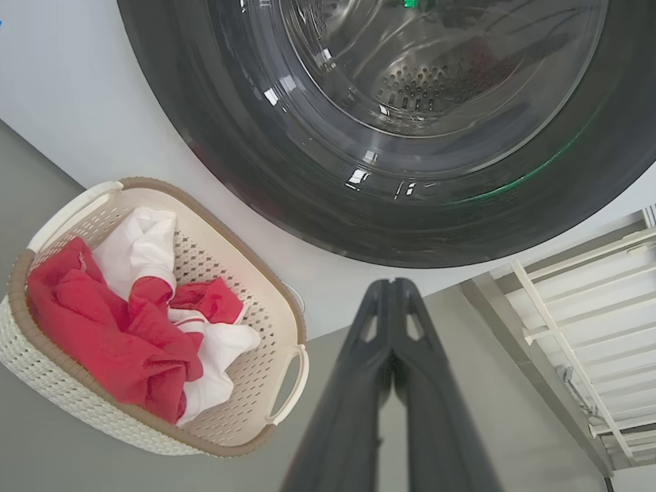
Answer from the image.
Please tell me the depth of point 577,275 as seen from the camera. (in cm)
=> It's 150.1 centimetres away.
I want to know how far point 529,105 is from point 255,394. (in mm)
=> roughly 439 millimetres
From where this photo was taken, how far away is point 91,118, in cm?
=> It's 44.1 centimetres away.
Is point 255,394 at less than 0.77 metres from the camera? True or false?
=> true
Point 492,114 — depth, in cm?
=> Roughly 36.1 centimetres.
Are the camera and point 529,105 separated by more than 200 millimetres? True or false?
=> true
